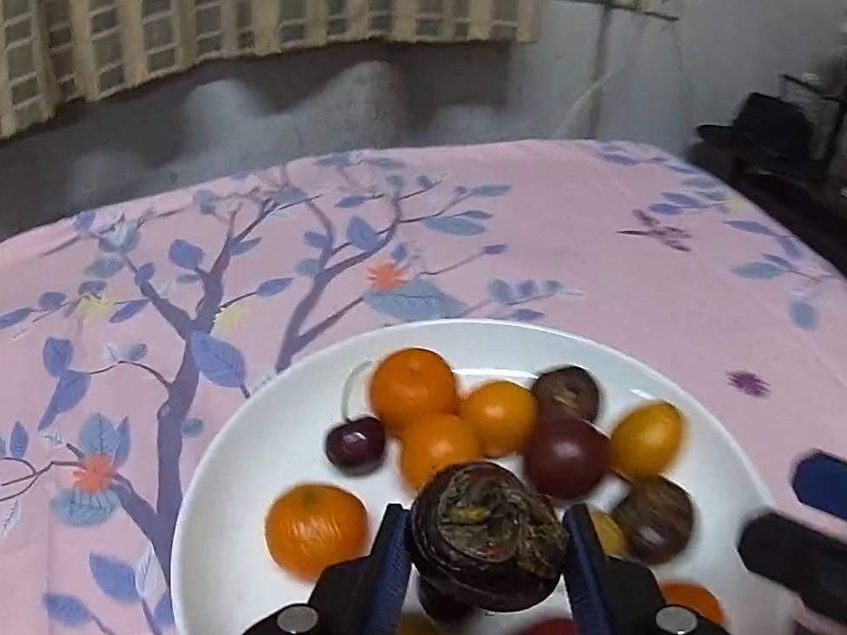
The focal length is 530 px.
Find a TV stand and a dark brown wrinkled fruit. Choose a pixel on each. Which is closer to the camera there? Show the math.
TV stand: at (805, 200), depth ≈ 92.7 cm
Dark brown wrinkled fruit: at (488, 539), depth ≈ 10.2 cm
Comparison: 10.2 < 92.7
Closer: dark brown wrinkled fruit
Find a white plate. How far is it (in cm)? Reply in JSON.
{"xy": [251, 600], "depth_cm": 18.9}
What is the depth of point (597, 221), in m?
0.46
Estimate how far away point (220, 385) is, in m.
0.28
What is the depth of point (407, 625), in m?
0.16
